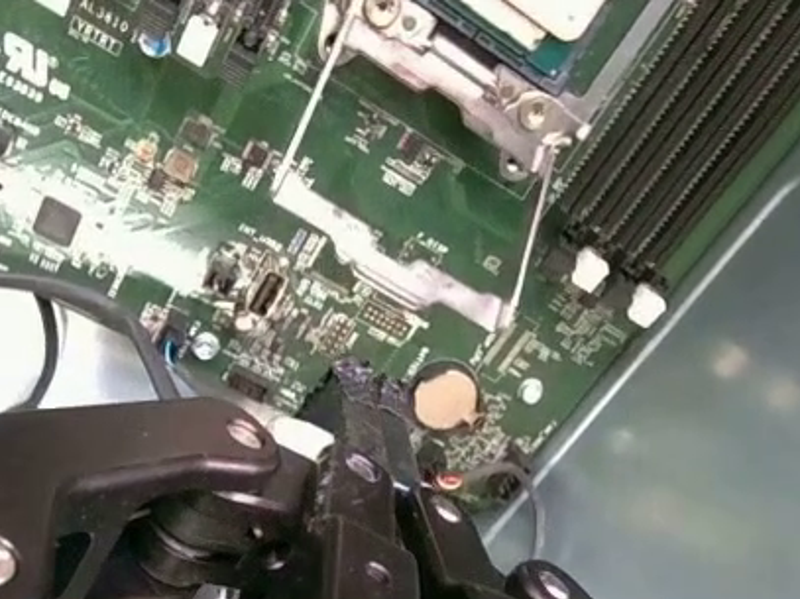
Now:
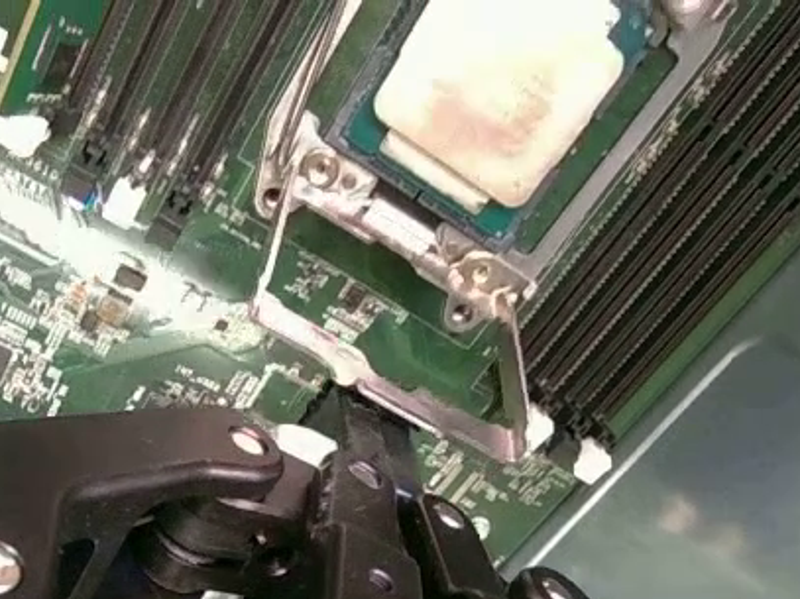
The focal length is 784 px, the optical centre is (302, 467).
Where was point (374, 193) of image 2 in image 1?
[434, 34]
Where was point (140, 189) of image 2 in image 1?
[210, 31]
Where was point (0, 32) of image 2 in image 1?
out of view
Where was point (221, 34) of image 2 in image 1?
out of view
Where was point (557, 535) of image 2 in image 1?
[607, 394]
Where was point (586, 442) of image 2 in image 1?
[640, 286]
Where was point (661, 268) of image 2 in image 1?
[711, 107]
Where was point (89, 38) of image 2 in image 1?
out of view
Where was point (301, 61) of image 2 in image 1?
out of view
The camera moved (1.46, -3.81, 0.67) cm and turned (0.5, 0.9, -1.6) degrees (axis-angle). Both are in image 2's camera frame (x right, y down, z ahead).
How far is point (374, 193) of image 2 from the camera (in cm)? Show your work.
Match in image 1: (434, 34)
Lens distortion: small
Corrected for the turn = (434, 34) rotated by (-0.5, -0.9, 1.6) degrees = (433, 48)
Parallax in y = 48 - 193 = -145 px
Pixels from centre = 48 - 467 = -419 px
Depth = (focal length * move down - pixels from centre * move ahead) / parallax = (784 * (-3.81) - (-419) * 0.67) / (-145) = (-2987.04 - (-280.73)) / (-145) = -2706.31 / (-145) = 18.7 cm
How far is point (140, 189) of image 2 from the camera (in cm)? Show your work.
Match in image 1: (210, 31)
Lens distortion: small
Corrected for the turn = (210, 31) rotated by (-0.5, -0.9, 1.6) degrees = (210, 37)
Parallax in y = 37 - 189 = -152 px
Pixels from centre = 37 - 467 = -430 px
Depth = (focal length * move down - pixels from centre * move ahead) / parallax = (784 * (-3.81) - (-430) * 0.67) / (-152) = (-2987.04 - (-288.1)) / (-152) = -2698.94 / (-152) = 17.8 cm
